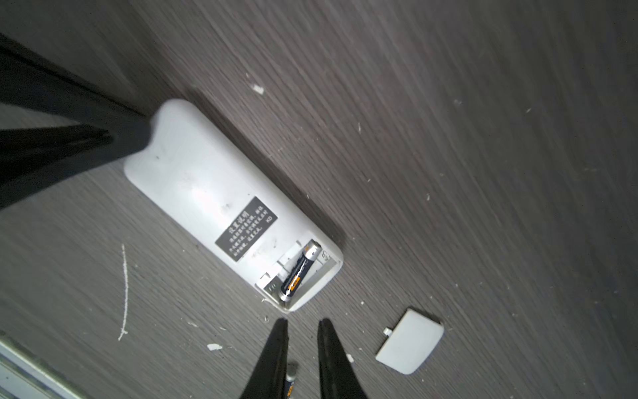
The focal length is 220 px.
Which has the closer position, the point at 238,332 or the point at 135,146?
the point at 135,146

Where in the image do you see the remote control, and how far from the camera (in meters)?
(193,180), 0.123 meters

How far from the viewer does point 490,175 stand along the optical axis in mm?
140

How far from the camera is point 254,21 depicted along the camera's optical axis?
0.385 ft

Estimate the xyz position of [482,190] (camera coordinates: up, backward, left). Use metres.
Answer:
(0.007, -0.143, -0.113)

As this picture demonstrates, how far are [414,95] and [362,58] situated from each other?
0.117 feet

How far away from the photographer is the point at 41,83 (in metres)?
0.08

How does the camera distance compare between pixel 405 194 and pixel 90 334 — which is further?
pixel 90 334

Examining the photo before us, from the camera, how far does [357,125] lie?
0.432ft

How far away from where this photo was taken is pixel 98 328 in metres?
0.17

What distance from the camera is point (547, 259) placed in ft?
0.51

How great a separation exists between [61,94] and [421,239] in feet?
0.63

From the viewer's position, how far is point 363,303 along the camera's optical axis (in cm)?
16.5

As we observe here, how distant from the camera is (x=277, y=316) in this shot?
0.17 metres

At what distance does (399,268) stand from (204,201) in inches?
5.29

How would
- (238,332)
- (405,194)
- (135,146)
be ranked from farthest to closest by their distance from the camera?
1. (238,332)
2. (405,194)
3. (135,146)

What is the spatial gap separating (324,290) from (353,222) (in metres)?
0.05

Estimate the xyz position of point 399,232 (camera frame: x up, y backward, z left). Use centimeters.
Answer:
(-1.9, -15.0, -6.3)

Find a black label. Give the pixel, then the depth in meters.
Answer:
[246,227], 0.129 meters
